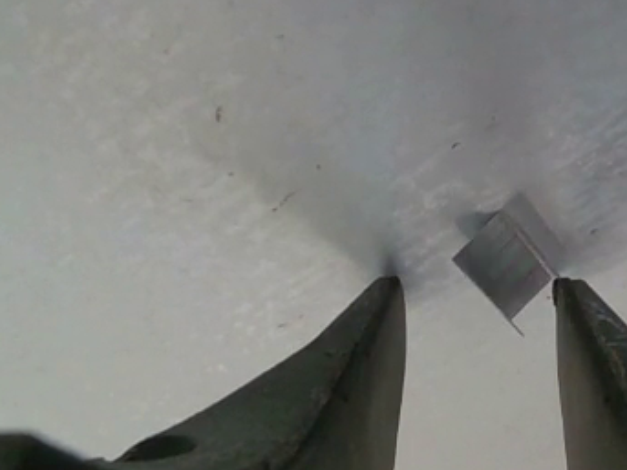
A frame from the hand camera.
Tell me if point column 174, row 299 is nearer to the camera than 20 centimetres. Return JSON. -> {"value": true}
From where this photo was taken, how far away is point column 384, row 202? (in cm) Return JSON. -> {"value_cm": 13.7}
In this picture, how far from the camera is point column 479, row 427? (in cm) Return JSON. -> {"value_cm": 18.3}
